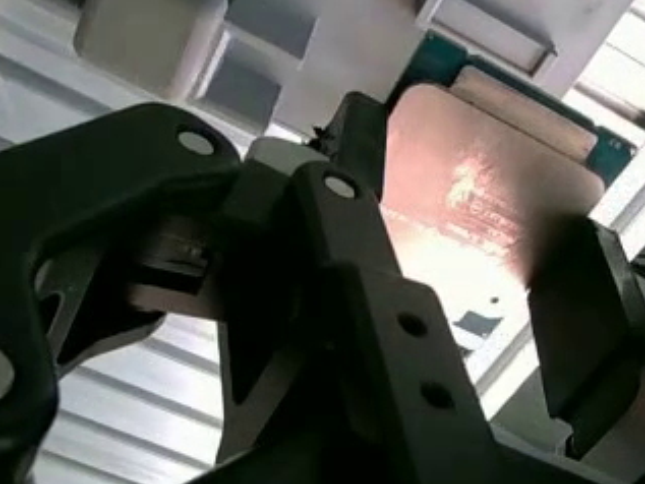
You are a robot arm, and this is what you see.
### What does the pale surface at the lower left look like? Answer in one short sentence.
It is a light grey or white surface with parallel ridges or grooves.

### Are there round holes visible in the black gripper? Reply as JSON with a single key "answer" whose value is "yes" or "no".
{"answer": "yes"}

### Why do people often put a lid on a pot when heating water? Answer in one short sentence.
A lid traps heat so the water boils faster.

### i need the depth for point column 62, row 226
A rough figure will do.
9 cm

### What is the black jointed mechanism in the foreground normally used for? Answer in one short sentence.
It is used for gripping and holding objects.

